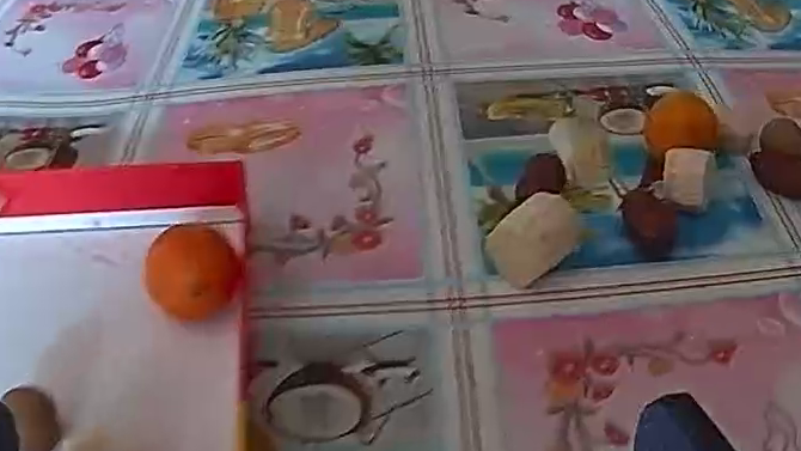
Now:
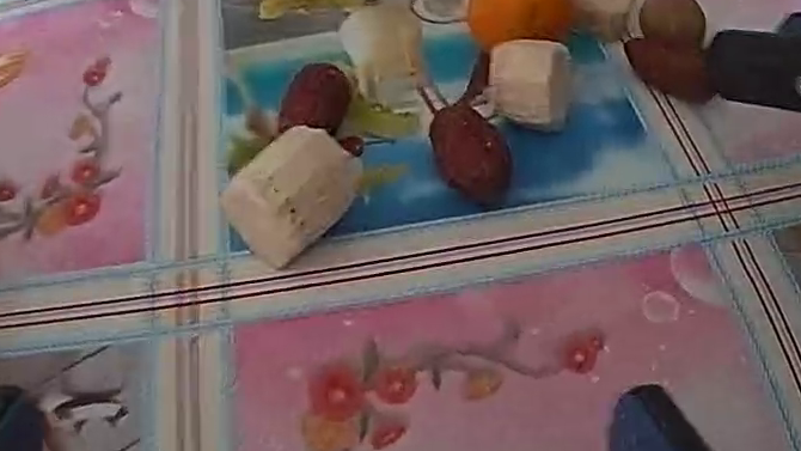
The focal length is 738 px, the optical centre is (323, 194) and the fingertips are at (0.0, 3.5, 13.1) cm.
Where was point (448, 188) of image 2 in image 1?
[633, 245]
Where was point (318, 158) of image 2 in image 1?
[560, 212]
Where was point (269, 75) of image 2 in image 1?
[503, 160]
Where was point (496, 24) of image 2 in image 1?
[667, 135]
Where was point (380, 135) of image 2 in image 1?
[584, 208]
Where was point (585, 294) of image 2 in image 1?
[724, 317]
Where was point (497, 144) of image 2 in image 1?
[667, 217]
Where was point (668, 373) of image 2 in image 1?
[777, 367]
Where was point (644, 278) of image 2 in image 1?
[762, 310]
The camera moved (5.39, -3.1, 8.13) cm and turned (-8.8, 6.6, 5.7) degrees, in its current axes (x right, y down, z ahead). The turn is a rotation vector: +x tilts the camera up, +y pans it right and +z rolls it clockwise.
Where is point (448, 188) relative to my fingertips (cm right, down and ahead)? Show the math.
Match in image 1: (633, 245)
Lens distortion: too large to triangulate
Depth by eye ≈ 19.7 cm
Right of the camera = (x - centre x) · depth / focal length = (448 - 323) · 19.7 / 738 = 3.3 cm
Down from the camera = (y - centre y) · depth / focal length = (188 - 194) · 19.7 / 738 = -0.2 cm
Offset = (right, down, depth) - fingertips = (3.3, -0.2, 19.7) - (0.0, 3.5, 13.1) = (3.3, -3.7, 6.6) cm
Between the fingers? no
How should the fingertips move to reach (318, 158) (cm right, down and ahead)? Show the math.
Match in image 1: (560, 212)
Lens distortion: too large to triangulate
Depth by eye ≈ 17.9 cm
Right of the camera = (x - centre x) · depth / focal length = (318 - 323) · 17.9 / 738 = -0.1 cm
Down from the camera = (y - centre y) · depth / focal length = (158 - 194) · 17.9 / 738 = -0.9 cm
Offset = (right, down, depth) - fingertips = (-0.1, -0.9, 17.9) - (0.0, 3.5, 13.1) = (-0.1, -4.4, 4.8) cm
Between the fingers? no
